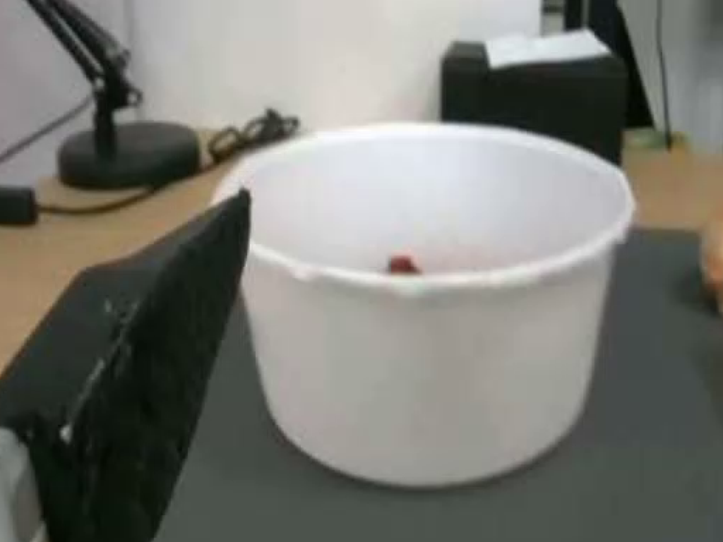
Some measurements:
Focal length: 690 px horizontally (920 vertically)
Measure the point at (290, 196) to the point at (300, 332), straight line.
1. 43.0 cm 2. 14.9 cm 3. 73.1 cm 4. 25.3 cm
2. 14.9 cm
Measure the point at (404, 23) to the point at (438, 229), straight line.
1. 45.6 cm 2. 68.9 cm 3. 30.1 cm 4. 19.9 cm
1. 45.6 cm
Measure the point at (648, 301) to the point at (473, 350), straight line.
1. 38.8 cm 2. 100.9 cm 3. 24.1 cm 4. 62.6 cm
3. 24.1 cm
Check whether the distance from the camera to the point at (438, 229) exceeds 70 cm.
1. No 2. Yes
1. No
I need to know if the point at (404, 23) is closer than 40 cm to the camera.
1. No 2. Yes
1. No
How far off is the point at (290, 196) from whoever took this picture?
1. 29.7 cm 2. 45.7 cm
2. 45.7 cm
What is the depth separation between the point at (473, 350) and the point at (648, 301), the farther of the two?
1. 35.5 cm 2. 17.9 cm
2. 17.9 cm
